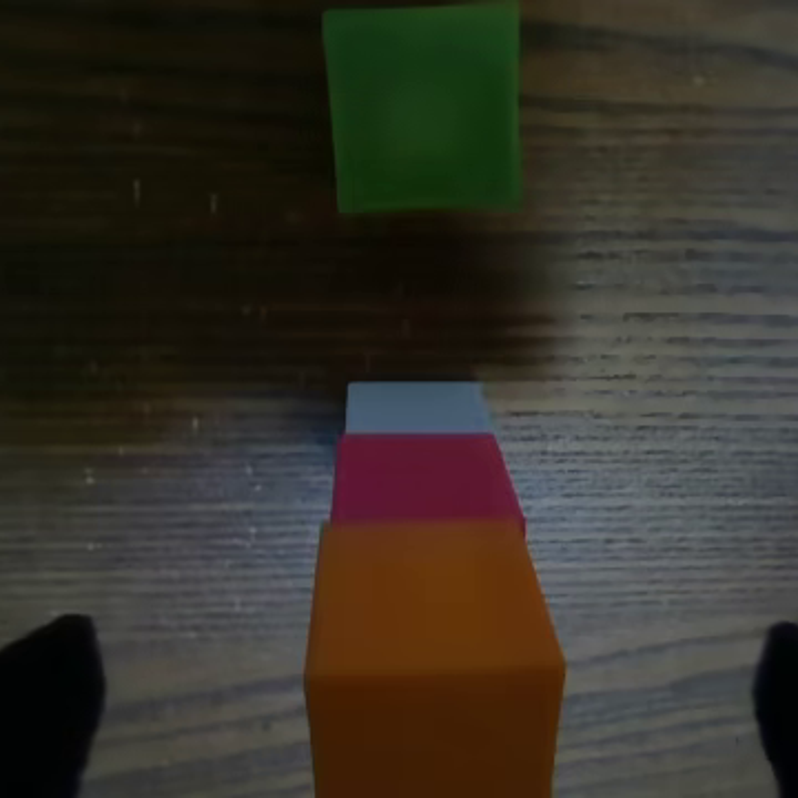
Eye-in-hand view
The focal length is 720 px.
### Tell me the sideways offset of the orange cube near <433, 595> relative to the end effector. (Unit: millimetres)
2 millimetres to the right

### Along the viewing direction, how far away is the orange cube near <433, 595>?
A. 79 millimetres
B. 38 millimetres
A.

### you need to point at the orange cube near <433, 595> - up or down in your camera picture?
A. down
B. up
B.

